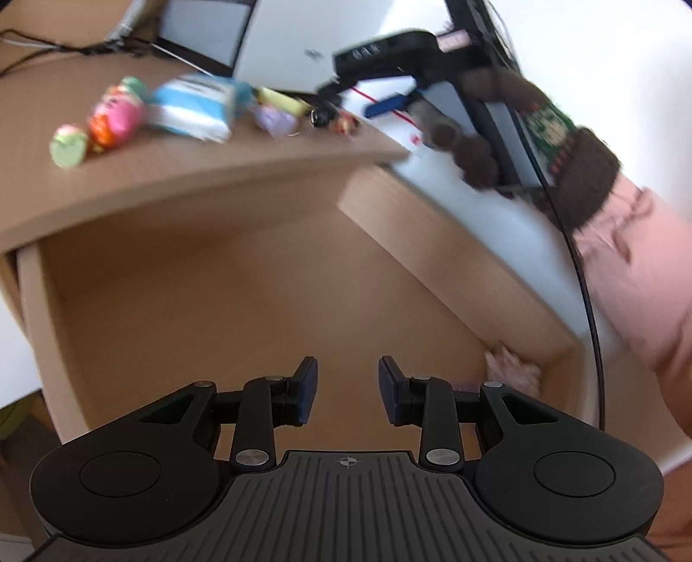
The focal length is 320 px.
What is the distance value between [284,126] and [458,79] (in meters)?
0.158

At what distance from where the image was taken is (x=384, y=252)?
1.448ft

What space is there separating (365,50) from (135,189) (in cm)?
18.7

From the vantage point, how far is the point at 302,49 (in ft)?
0.984

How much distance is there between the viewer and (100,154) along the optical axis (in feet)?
0.535

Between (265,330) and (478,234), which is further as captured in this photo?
(478,234)

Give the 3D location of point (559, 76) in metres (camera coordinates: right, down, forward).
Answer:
(0.242, -0.249, 0.260)

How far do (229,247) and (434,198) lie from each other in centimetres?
27.2

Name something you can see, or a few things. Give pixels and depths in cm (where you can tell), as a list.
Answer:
- open wooden drawer [216, 303]: 27.9 cm
- green toy [68, 145]

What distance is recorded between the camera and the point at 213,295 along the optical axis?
281mm

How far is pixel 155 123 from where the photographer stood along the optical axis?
0.194 metres

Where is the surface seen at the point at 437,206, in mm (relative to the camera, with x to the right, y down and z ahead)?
(114, -112, 425)

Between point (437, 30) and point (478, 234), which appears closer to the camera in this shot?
point (437, 30)

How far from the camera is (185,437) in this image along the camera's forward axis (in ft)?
0.201

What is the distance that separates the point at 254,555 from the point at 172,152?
0.252 m

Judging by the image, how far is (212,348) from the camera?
0.813ft

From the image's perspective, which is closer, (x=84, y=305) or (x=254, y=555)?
(x=254, y=555)

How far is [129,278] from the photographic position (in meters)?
0.247
